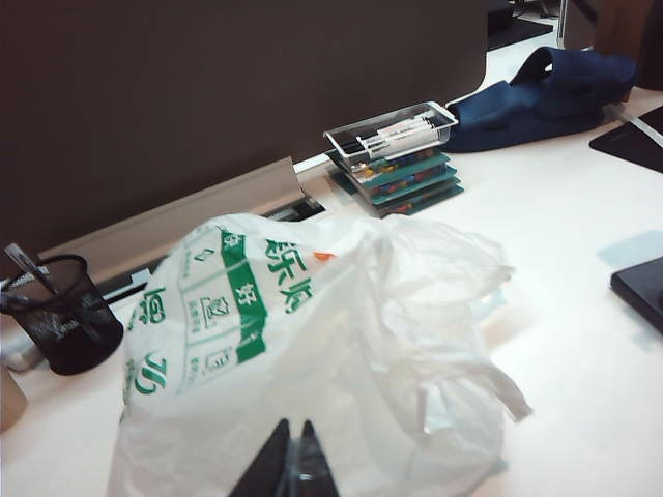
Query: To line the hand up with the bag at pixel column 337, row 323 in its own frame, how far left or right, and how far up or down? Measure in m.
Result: right by 0.005 m and down by 0.117 m
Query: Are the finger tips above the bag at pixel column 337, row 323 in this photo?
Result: no
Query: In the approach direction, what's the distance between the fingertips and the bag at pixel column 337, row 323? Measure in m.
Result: 0.188 m
